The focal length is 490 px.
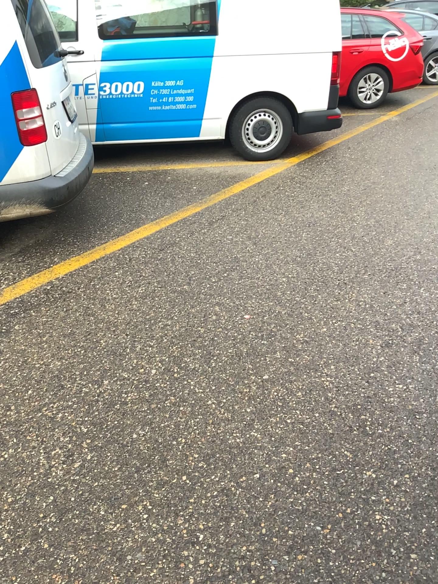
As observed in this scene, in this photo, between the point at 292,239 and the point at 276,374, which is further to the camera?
the point at 292,239

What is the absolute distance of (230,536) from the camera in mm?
1551

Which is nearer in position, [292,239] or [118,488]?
[118,488]

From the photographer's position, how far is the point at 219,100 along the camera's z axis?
4938mm

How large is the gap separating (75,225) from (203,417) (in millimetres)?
2299

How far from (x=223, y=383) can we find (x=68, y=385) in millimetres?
702

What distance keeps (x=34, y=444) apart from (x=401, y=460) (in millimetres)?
1404

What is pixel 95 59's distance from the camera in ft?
15.1

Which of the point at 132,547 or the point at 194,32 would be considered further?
the point at 194,32

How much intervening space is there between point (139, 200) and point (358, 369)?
2.66 m

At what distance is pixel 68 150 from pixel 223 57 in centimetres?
231

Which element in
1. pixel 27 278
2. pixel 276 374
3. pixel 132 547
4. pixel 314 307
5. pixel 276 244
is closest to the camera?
pixel 132 547

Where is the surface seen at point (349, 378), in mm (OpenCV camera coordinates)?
(597, 424, 2213)

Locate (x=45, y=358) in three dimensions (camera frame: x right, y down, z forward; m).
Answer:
(-0.84, 0.35, 2.37)

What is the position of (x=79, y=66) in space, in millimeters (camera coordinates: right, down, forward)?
(-1313, -2085, 4609)

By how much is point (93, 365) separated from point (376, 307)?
5.11 feet

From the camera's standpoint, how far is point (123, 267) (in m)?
3.20

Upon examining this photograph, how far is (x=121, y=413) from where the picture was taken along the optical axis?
2039 mm

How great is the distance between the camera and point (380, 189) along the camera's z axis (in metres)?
4.41

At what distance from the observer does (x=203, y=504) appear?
1655 mm

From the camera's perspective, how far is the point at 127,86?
4738 millimetres

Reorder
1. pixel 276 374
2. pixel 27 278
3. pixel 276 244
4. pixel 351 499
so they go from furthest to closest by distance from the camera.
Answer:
pixel 276 244 → pixel 27 278 → pixel 276 374 → pixel 351 499

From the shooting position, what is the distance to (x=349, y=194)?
4328 millimetres
